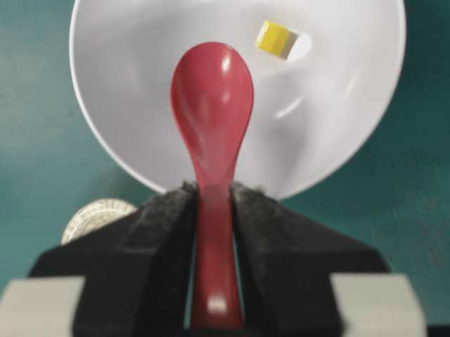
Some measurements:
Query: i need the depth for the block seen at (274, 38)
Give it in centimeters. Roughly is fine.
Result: The block seen at (274, 38) sits about 26 centimeters away.
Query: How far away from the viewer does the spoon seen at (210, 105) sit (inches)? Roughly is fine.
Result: It's about 7 inches away.
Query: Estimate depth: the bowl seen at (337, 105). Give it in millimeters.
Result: Close to 240 millimeters.
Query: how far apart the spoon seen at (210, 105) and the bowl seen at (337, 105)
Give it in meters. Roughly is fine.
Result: ~0.09 meters
